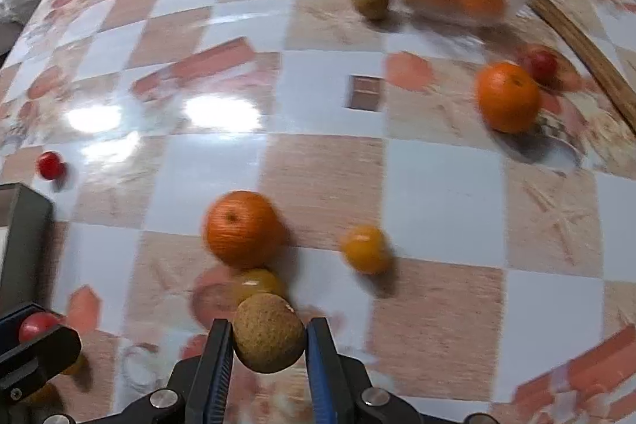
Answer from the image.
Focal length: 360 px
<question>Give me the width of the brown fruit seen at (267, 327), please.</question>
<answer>Roughly 2.3 cm</answer>
